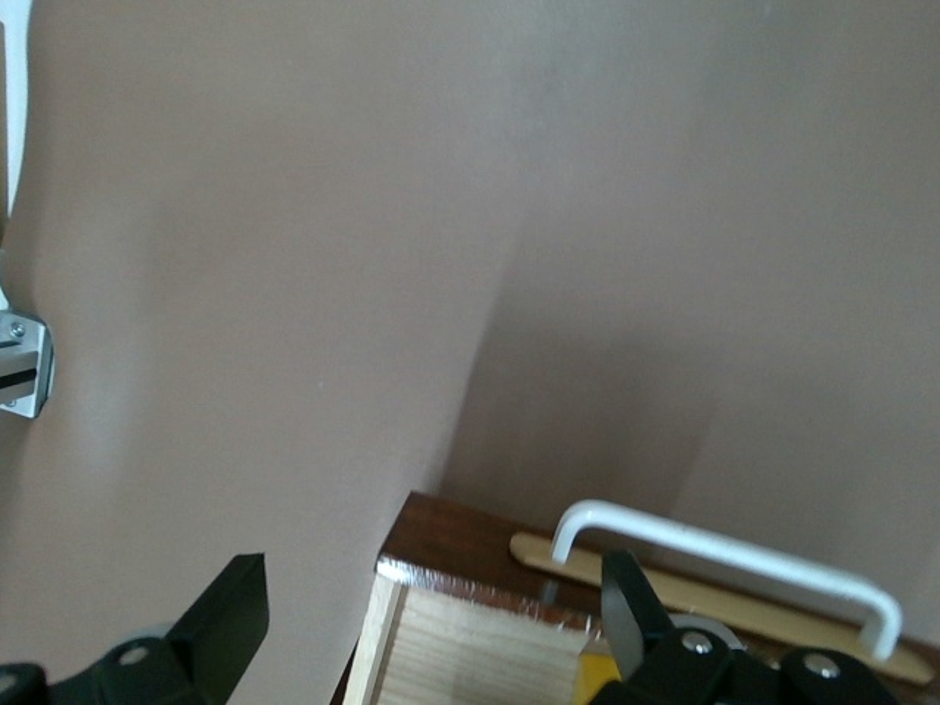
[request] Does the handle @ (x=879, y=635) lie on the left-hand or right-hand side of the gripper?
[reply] Confirmed: right.
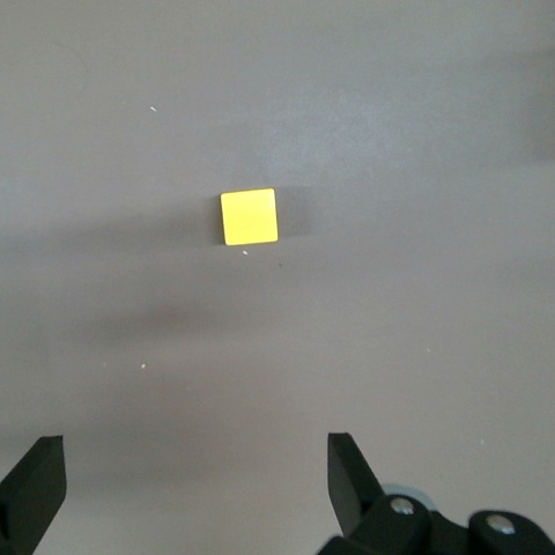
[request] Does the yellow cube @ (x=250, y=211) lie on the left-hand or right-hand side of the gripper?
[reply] Confirmed: right.
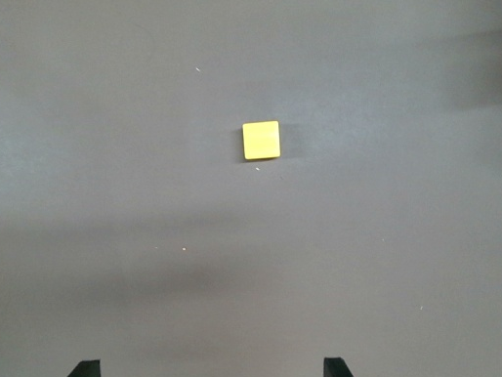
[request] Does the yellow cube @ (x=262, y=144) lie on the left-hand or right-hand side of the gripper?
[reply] Confirmed: right.
